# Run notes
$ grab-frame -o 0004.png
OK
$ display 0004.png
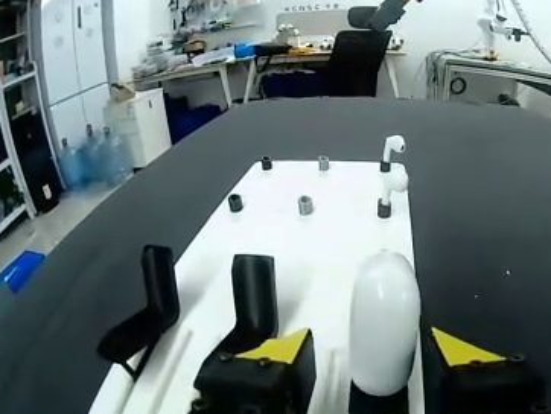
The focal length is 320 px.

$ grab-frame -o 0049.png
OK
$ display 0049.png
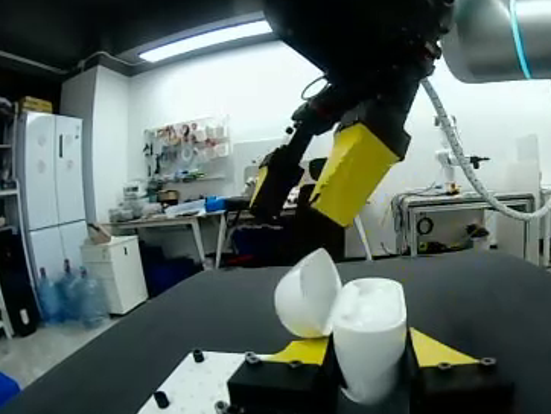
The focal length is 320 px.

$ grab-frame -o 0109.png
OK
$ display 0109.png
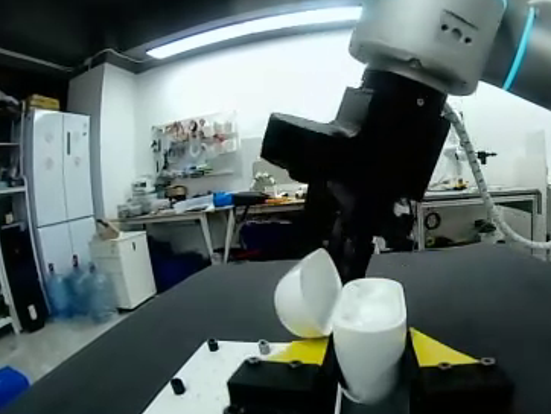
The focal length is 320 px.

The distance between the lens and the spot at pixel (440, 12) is 14.3 centimeters.
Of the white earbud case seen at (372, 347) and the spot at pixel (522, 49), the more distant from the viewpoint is the spot at pixel (522, 49).
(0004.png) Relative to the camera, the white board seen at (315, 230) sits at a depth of 22.8 centimeters.
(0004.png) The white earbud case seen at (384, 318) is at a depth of 8.8 centimeters.
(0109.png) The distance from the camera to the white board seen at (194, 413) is 21.6 centimeters.
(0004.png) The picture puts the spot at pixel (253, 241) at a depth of 22.8 centimeters.
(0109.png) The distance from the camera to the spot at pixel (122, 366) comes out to 30.9 centimeters.
